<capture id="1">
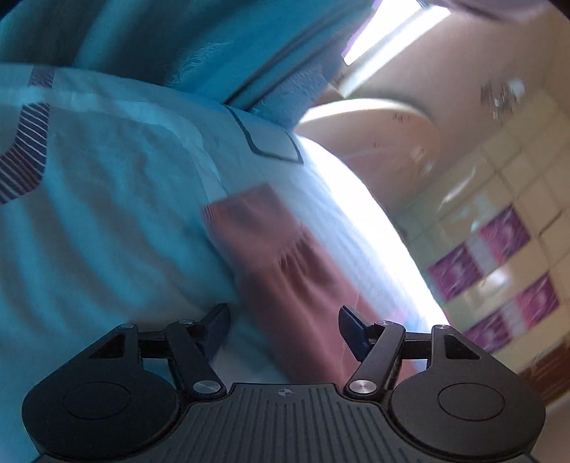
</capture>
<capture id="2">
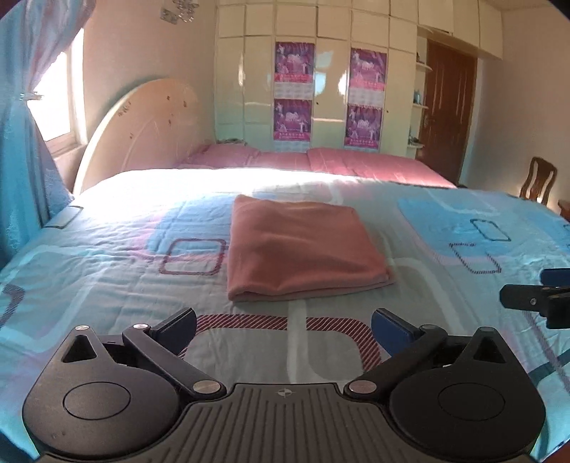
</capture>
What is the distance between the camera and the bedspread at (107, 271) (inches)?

The bedspread at (107, 271) appears at a camera distance of 14.5 inches.

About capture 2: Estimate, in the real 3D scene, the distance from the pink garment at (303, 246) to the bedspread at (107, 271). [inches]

A string stretched from the pink garment at (303, 246) to the bedspread at (107, 271) would measure 13.2 inches.

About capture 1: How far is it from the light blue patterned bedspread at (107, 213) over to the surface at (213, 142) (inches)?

The distance of the light blue patterned bedspread at (107, 213) from the surface at (213, 142) is about 6.4 inches.

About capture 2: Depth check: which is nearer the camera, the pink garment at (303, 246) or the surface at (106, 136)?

Comparing the pink garment at (303, 246) and the surface at (106, 136), the smaller distance from the camera belongs to the pink garment at (303, 246).

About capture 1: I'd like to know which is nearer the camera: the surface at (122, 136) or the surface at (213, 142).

In the comparison between the surface at (122, 136) and the surface at (213, 142), the closer to the camera is the surface at (122, 136).

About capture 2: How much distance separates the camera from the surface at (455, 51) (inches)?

The surface at (455, 51) sits 83.9 inches from the camera.

